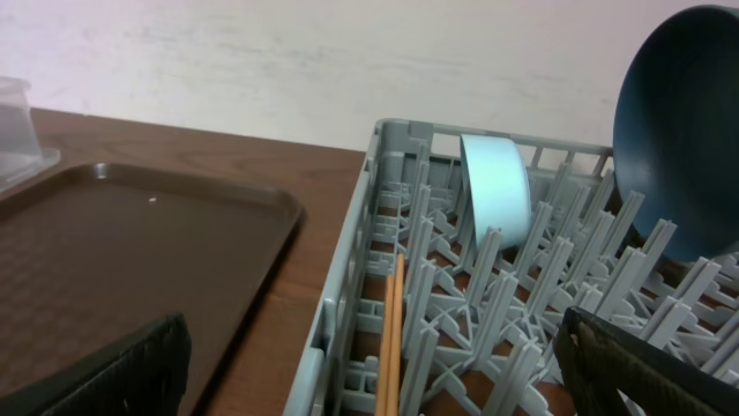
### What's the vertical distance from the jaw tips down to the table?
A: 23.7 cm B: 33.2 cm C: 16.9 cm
C

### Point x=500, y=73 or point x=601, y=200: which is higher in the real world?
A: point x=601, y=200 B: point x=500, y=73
B

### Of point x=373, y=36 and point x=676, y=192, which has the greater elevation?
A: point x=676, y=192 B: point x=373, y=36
B

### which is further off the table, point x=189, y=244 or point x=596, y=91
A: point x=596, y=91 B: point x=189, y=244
A

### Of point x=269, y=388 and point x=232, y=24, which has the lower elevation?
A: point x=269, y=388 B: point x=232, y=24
A

